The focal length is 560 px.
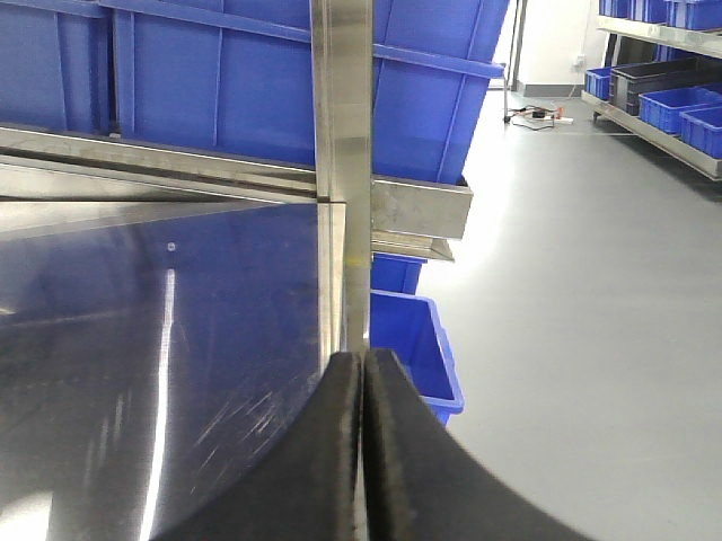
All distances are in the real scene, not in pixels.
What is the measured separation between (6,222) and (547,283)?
6.074ft

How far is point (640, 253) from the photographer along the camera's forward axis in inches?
91.60

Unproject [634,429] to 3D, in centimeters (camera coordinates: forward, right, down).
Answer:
(142.0, 68.8, 44.8)

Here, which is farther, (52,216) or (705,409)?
(705,409)

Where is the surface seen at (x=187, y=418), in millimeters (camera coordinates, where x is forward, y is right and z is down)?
(322, -99, 96)

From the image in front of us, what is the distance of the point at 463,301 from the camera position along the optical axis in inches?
77.83

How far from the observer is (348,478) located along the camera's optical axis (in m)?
0.07

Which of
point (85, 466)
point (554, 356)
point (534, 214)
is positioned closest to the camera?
point (85, 466)

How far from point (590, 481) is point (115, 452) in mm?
1238

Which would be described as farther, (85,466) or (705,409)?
(705,409)

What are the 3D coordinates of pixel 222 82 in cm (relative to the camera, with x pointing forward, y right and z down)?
(68.4, -16.9, -20.8)

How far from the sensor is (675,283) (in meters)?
2.10

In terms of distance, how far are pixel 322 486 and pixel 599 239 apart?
2602 millimetres

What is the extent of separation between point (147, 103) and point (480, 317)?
4.670 ft

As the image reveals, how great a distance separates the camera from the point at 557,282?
2104mm

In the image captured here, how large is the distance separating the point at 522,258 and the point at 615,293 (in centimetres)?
38.1

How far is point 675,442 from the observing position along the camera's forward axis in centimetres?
138.1

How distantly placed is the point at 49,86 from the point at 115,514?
0.59m

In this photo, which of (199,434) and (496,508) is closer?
(496,508)

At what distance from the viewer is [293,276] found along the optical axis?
0.48 meters

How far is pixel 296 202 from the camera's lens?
2.231 feet

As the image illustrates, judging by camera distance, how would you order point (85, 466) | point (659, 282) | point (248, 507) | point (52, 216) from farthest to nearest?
point (659, 282) > point (52, 216) > point (85, 466) > point (248, 507)

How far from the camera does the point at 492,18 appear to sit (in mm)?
666
